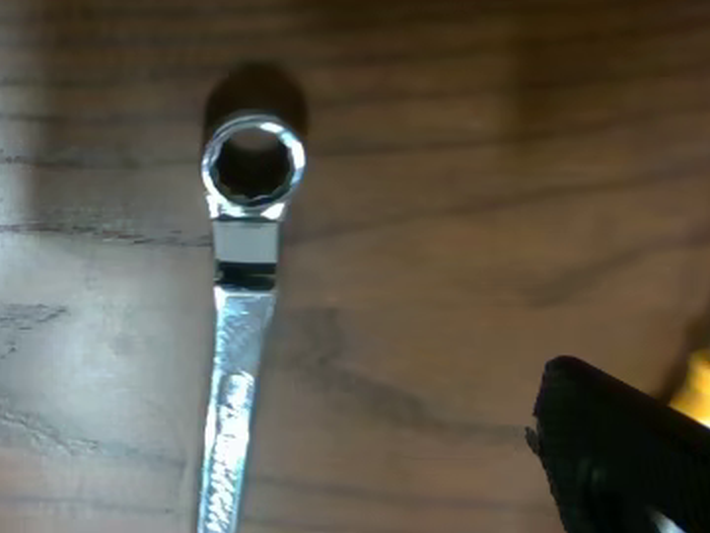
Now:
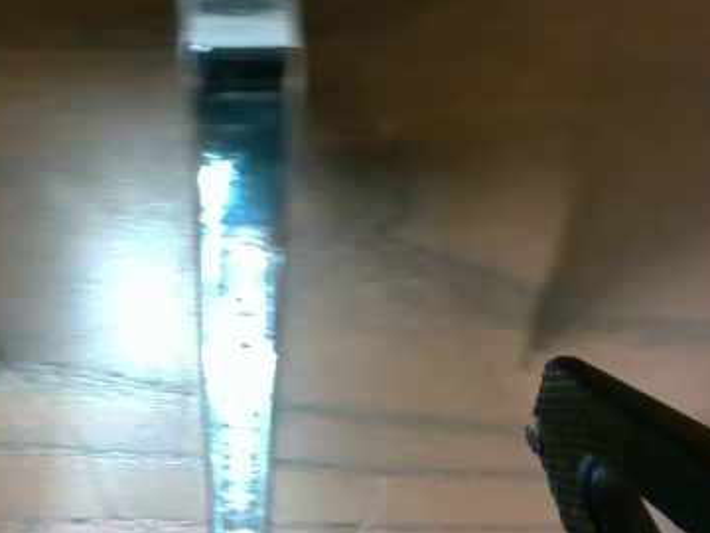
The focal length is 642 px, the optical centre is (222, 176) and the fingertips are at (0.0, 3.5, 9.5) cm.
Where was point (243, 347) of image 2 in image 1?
[229, 437]
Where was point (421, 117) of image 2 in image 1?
[348, 294]
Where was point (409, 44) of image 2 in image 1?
[341, 253]
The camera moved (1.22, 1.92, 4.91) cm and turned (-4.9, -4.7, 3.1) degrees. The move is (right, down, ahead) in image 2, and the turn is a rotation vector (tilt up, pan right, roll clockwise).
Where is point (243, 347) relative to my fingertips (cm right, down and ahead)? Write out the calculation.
Same point in image 1: (229, 437)
Lens distortion: small
Without the rotation = (229, 437) rotated by (4.9, 4.7, -3.1) degrees = (293, 374)
Parallax in x = 293 - 243 = 50 px
Pixels from centre = 293 - 222 = 71 px
Depth = (focal length * move right - pixels from centre * move ahead) / parallax = (642 * 1.22 - 71 * 4.91) / 50 = (783.24 - 348.61) / 50 = 434.63 / 50 = 8.7 cm
Right of the camera = (x - centre x) * depth / focal length = (243 - 222) * 8.7 / 642 = 0.3 cm
Down from the camera = (y - centre y) * depth / focal length = (347 - 176) * 8.7 / 642 = 2.3 cm
Offset = (right, down, depth) - fingertips = (0.3, 2.3, 8.7) - (0.0, 3.5, 9.5) = (0.3, -1.2, -0.8) cm
Between the fingers? maybe
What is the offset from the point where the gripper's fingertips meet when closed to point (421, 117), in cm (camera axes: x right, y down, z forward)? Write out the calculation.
Same point in image 1: (348, 294)
Lens distortion: small
Without the rotation = (348, 294) rotated by (4.9, 4.7, -3.1) degrees = (407, 231)
Parallax in y = 231 - 117 = 114 px
Pixels from centre = 231 - 176 = 55 px
Depth = (focal length * move down - pixels from centre * move ahead) / parallax = (642 * 1.92 - 55 * 4.91) / 114 = (1232.64 - 270.05) / 114 = 962.59 / 114 = 8.4 cm
Right of the camera = (x - centre x) * depth / focal length = (421 - 222) * 8.4 / 642 = 2.6 cm
Down from the camera = (y - centre y) * depth / focal length = (117 - 176) * 8.4 / 642 = -0.8 cm
Offset = (right, down, depth) - fingertips = (2.6, -0.8, 8.4) - (0.0, 3.5, 9.5) = (2.6, -4.3, -1.1) cm
Between the fingers? no
